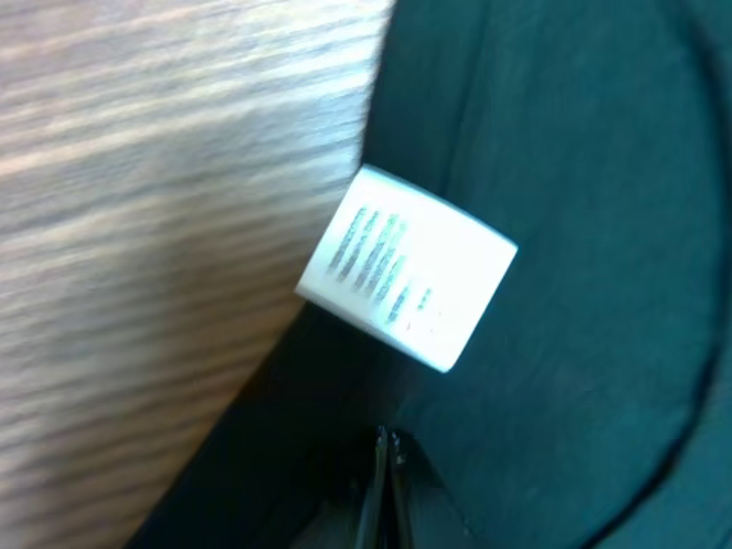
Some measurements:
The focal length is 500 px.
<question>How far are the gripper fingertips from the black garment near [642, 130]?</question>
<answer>approximately 87 mm</answer>
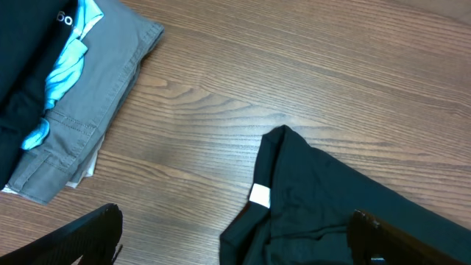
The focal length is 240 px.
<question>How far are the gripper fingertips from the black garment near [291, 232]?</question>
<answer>approximately 292 mm</answer>
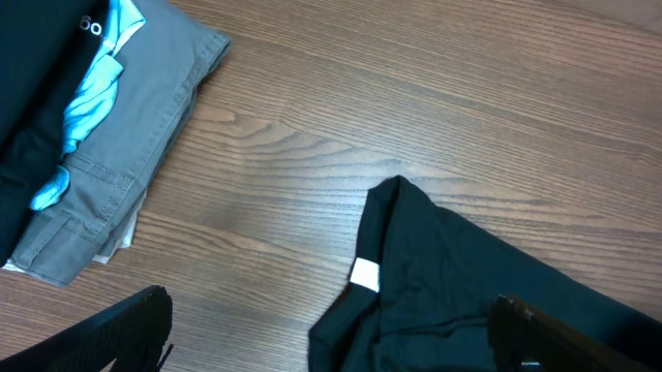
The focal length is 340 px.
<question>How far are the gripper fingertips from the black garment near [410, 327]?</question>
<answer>approximately 293 mm</answer>
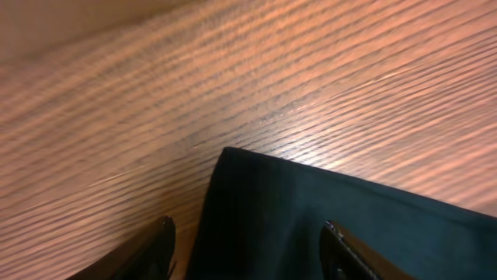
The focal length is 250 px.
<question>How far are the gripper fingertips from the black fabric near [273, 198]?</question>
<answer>approximately 31 mm</answer>
